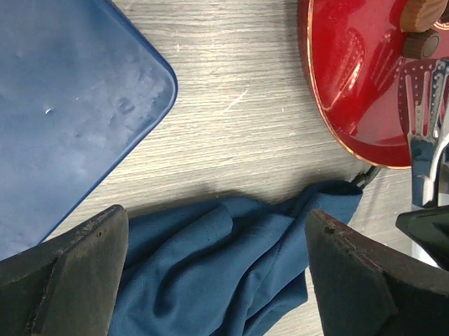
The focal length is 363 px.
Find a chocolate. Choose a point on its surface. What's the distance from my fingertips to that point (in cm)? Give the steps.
Where the fingertips would meet: at (215, 212), depth ≈ 14.9 cm
Chocolate: at (426, 8), depth ≈ 25.2 cm
Forward = object depth − fingertip depth = 25.2 − 14.9 = 10.3 cm
Right of the fingertips ≈ 14.7 cm
Down from the fingertips ≈ -13.0 cm
Distance = √(forward² + right² + down²) = √(10.3² + 14.7² + (-13.0)²) = 22.2 cm
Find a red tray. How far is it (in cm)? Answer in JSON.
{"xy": [352, 49], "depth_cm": 26.5}
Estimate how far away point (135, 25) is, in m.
0.20
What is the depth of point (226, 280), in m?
0.29
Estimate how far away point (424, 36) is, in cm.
26.5
